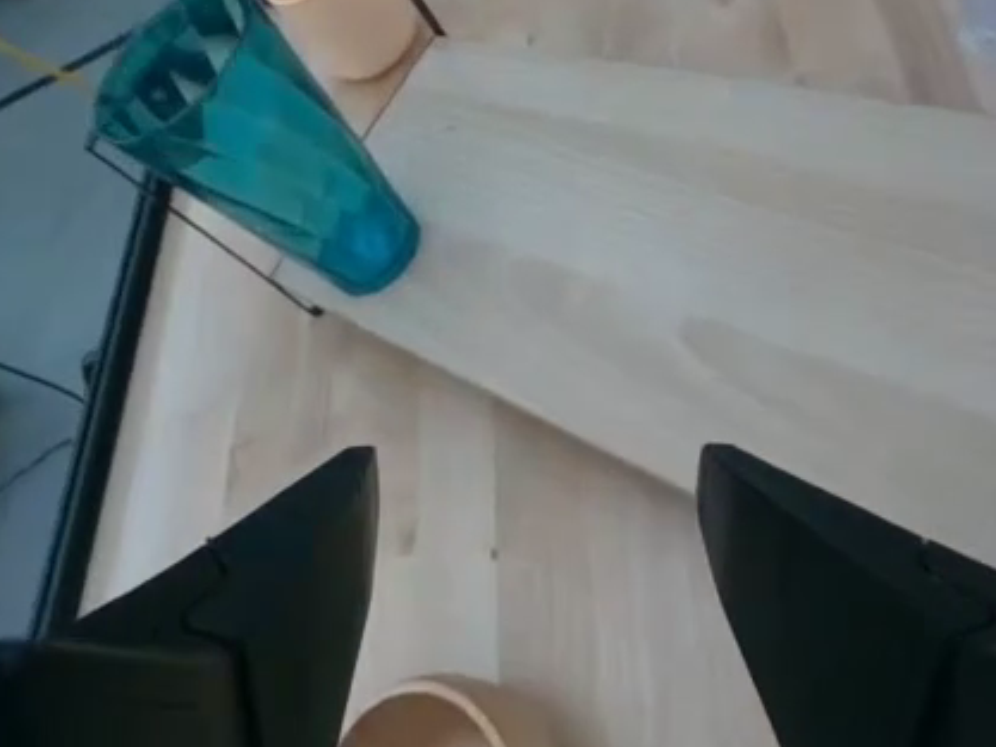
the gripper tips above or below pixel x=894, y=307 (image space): below
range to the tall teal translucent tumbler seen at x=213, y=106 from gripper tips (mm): 252
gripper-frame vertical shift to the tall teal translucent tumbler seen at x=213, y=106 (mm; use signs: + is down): -43
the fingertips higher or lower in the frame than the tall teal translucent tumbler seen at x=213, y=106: lower
